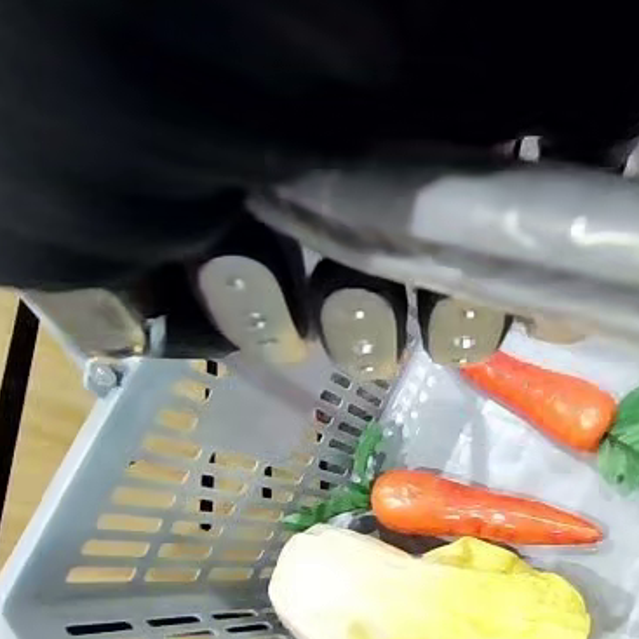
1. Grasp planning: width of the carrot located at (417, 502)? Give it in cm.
2.9 cm.
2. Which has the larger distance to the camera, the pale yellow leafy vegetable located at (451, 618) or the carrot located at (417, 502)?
The carrot.
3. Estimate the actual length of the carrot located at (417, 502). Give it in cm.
12.6 cm.
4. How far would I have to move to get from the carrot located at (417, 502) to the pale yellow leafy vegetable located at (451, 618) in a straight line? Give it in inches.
3.0 in.
